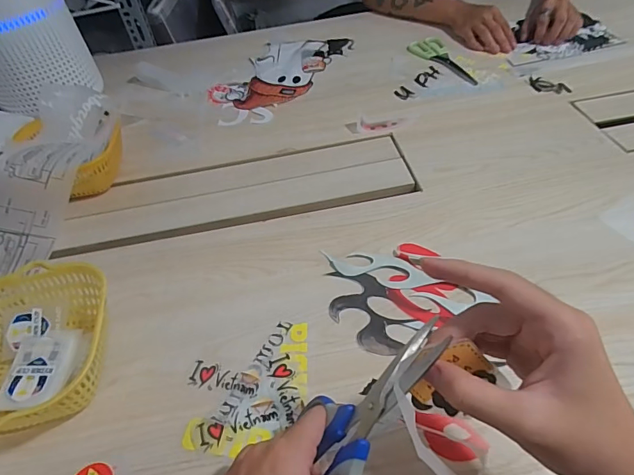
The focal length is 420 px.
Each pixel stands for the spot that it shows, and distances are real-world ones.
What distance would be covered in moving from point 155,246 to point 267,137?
0.924ft

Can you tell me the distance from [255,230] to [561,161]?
46.1cm

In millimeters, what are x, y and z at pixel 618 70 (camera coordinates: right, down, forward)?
(535, -296, 745)

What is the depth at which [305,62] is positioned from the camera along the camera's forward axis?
3.032ft

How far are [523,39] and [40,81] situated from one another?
0.98 m

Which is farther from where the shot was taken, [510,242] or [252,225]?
[252,225]

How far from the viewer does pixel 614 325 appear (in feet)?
1.42

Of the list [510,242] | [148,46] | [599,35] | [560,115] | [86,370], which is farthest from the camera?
[148,46]

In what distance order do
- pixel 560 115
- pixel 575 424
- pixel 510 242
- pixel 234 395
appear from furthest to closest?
pixel 560 115
pixel 510 242
pixel 234 395
pixel 575 424

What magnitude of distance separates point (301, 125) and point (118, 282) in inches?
16.05

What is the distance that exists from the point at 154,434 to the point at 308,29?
0.96 m

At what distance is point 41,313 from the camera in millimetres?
456

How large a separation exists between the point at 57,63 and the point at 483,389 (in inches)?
37.29

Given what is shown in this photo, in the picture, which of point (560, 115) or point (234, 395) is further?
point (560, 115)

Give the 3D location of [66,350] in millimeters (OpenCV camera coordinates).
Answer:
(-258, 116, 432)

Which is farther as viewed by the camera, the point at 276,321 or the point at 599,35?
the point at 599,35

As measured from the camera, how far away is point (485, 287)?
0.25 meters

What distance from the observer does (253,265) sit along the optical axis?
0.52 metres

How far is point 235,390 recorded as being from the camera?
1.345 ft

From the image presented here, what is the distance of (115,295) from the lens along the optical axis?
1.614 feet

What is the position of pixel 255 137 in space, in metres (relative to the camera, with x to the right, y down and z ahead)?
(-0.108, -0.174, 0.732)

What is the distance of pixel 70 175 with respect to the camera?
1.931 ft

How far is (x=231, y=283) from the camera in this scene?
50.4 centimetres
